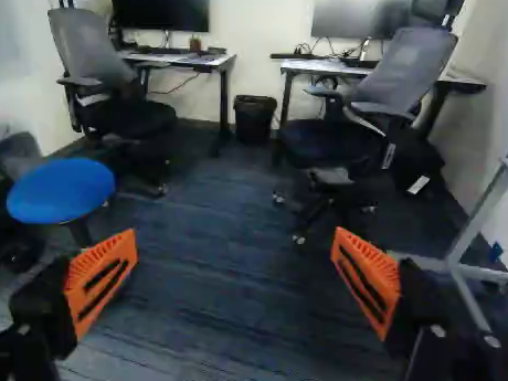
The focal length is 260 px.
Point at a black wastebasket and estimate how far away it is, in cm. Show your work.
Position in the image: (254, 120)
Opposite edges: (235, 119), (272, 119)
Size in pixels = 272 - 235 = 37 px
Actual size ≈ 32.3 cm
Depth = focal length · actual size / size in pixels = 260 · 32.3 / 37 = 227.0 cm
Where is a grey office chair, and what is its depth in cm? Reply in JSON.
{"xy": [91, 50], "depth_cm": 151.5}
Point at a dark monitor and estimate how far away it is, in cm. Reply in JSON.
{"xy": [160, 4], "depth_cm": 207.2}
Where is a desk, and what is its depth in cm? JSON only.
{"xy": [181, 60], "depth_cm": 197.4}
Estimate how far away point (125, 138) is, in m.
1.436
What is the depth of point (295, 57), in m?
2.079
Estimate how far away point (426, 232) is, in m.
1.536
